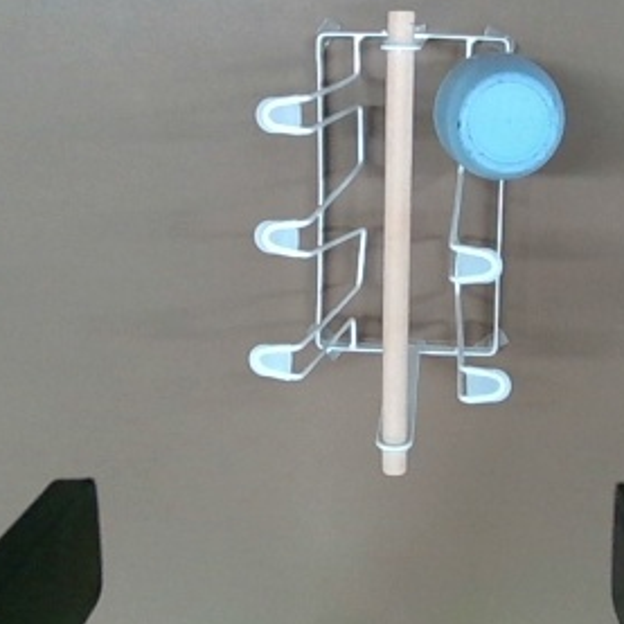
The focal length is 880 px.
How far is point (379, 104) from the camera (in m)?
0.612
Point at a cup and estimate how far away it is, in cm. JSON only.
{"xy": [498, 111], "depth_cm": 44.9}
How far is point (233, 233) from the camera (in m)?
0.639
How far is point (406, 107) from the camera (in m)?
0.440
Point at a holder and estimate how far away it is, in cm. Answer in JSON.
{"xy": [397, 244], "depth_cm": 45.5}
